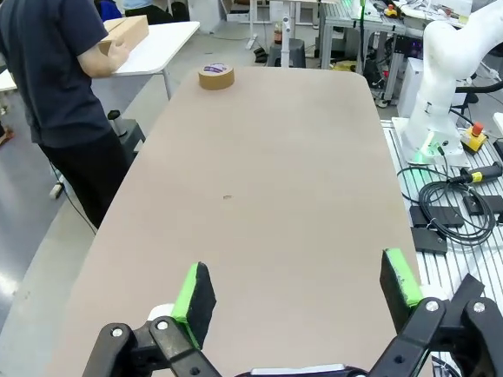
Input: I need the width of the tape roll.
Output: 10.5 centimetres
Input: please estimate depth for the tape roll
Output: 88.4 centimetres
